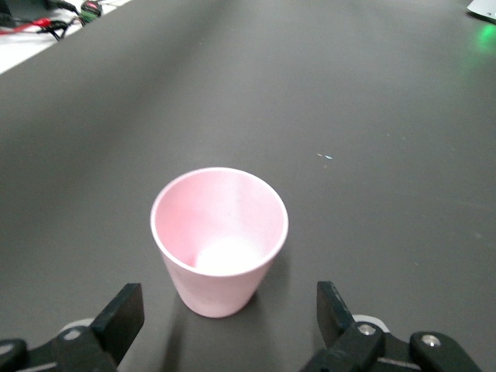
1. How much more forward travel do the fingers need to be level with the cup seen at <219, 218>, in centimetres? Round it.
6cm
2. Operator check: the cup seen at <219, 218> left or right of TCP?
left
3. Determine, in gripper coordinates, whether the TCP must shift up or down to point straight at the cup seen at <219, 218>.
up
